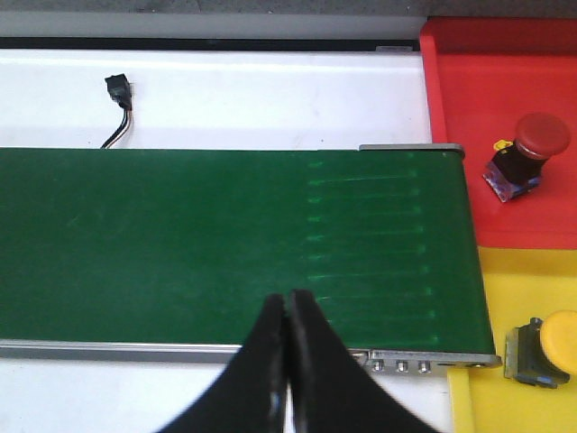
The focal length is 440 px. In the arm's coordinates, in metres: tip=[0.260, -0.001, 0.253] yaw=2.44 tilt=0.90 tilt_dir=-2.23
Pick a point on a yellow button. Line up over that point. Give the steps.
Yellow button: pixel (560, 327)
Spot straight below the gripper: (314, 408)
Offset right in the image ≈ 0.150 m
Offset up in the image ≈ 0.040 m
Image right, in the arm's axes = (cos(yaw), sin(yaw)) = (cos(2.44), sin(2.44)) = (-0.764, 0.645)
Image up, in the arm's axes = (-sin(yaw), cos(yaw)) = (-0.645, -0.764)
Move = offset right × image right + offset up × image up = 0.150 × (-0.764, 0.645) + 0.040 × (-0.645, -0.764) = (-0.140, 0.066) m
Goal = tip + move = (0.260, -0.001) + (-0.140, 0.066) = (0.120, 0.065) m
Length of the move = √((-0.140)² + 0.066²) = 0.155 m
Lined up to begin with (within 0.02 m)? 0.155 ≥ 0.02, so no
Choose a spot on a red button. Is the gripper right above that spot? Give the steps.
Red button: pixel (544, 134)
Spot straight below the gripper: (314, 408)
Offset right in the image ≈ 0.178 m
Offset up in the image ≈ 0.178 m
Image right, in the arm's axes = (cos(yaw), sin(yaw)) = (cos(2.44), sin(2.44)) = (-0.764, 0.645)
Image up, in the arm's axes = (-sin(yaw), cos(yaw)) = (-0.645, -0.764)
Move = offset right × image right + offset up × image up = 0.178 × (-0.764, 0.645) + 0.178 × (-0.645, -0.764) = (-0.251, -0.021) m
Goal = tip + move = (0.260, -0.001) + (-0.251, -0.021) = (0.009, -0.022) m
Length of the move = √((-0.251)² + (-0.021)²) = 0.252 m
Lined up (within 0.02 m)? 0.252 ≥ 0.02, so no
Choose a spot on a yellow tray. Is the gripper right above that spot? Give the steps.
Yellow tray: pixel (529, 283)
Spot straight below the gripper: (314, 408)
Offset right in the image ≈ 0.174 m
Offset up in the image ≈ 0.093 m
Image right, in the arm's axes = (cos(yaw), sin(yaw)) = (cos(2.44), sin(2.44)) = (-0.764, 0.645)
Image up, in the arm's axes = (-sin(yaw), cos(yaw)) = (-0.645, -0.764)
Move = offset right × image right + offset up × image up = 0.174 × (-0.764, 0.645) + 0.093 × (-0.645, -0.764) = (-0.193, 0.041) m
Goal = tip + move = (0.260, -0.001) + (-0.193, 0.041) = (0.067, 0.040) m
Length of the move = √((-0.193)² + 0.041²) = 0.197 m
Lined up (within 0.02 m)? 0.197 ≥ 0.02, so no
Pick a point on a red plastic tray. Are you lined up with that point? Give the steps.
Red plastic tray: pixel (496, 69)
Spot straight below the gripper: (314, 408)
Offset right in the image ≈ 0.201 m
Offset up in the image ≈ 0.317 m
Image right, in the arm's axes = (cos(yaw), sin(yaw)) = (cos(2.44), sin(2.44)) = (-0.764, 0.645)
Image up, in the arm's axes = (-sin(yaw), cos(yaw)) = (-0.645, -0.764)
Move = offset right × image right + offset up × image up = 0.201 × (-0.764, 0.645) + 0.317 × (-0.645, -0.764) = (-0.358, -0.113) m
Goal = tip + move = (0.260, -0.001) + (-0.358, -0.113) = (-0.098, -0.114) m
Length of the move = √((-0.358)² + (-0.113)²) = 0.375 m
Lined up (within 0.02 m)? 0.375 ≥ 0.02, so no
